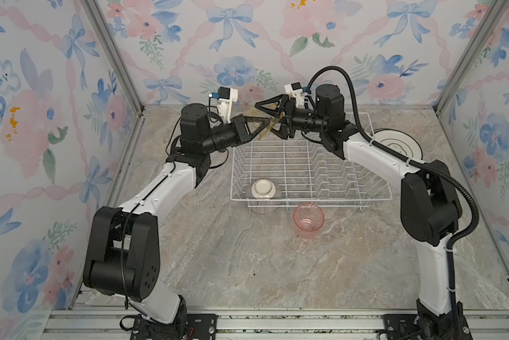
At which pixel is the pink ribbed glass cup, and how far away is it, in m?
(311, 219), 0.929 m
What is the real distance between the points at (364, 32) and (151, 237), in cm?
89.2
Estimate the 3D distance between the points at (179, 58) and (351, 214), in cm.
77.1
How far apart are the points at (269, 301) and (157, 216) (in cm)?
46.9
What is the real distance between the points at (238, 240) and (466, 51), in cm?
96.4
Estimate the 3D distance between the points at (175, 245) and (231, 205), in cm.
19.3
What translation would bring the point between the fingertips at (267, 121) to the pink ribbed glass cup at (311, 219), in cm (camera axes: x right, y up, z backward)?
12.7, -28.2, -12.0
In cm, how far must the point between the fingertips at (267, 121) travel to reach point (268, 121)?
1.1
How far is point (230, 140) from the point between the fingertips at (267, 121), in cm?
11.8
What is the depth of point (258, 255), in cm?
87.2
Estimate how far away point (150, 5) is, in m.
0.949
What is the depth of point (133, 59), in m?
1.101
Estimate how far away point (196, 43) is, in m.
1.056
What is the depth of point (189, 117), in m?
0.658
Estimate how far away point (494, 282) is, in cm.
83.3
